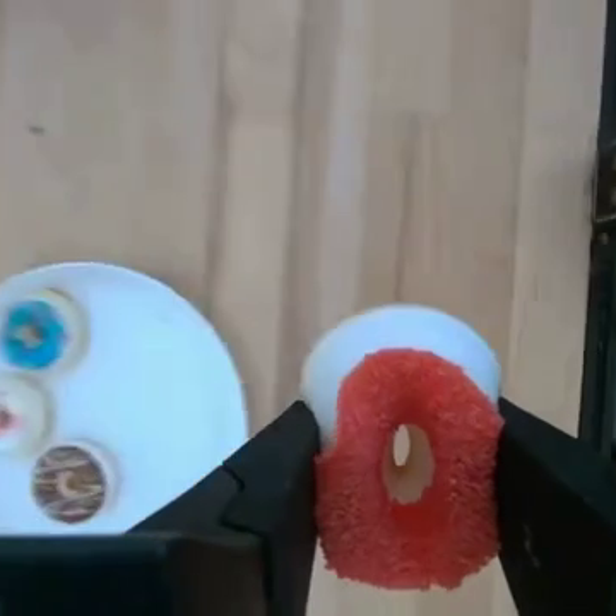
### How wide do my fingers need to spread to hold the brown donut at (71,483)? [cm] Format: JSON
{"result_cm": 4.3}

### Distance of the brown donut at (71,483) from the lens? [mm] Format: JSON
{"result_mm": 335}

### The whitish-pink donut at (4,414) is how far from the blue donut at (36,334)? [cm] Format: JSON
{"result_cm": 5.3}

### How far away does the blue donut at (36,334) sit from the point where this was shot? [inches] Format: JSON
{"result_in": 13.2}

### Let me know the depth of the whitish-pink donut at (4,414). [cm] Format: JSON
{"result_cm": 33.6}

